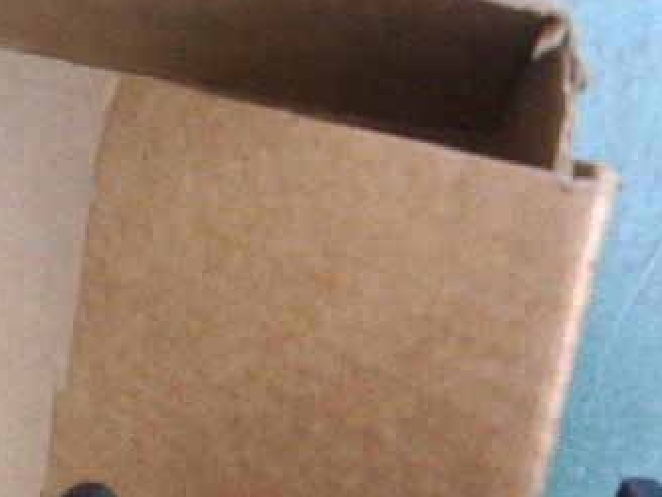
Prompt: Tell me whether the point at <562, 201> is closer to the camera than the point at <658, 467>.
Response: Yep

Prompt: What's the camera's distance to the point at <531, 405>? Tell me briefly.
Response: 11.5 centimeters.

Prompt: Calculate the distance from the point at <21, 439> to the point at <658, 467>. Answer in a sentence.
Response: It comes to 14.9 centimeters.

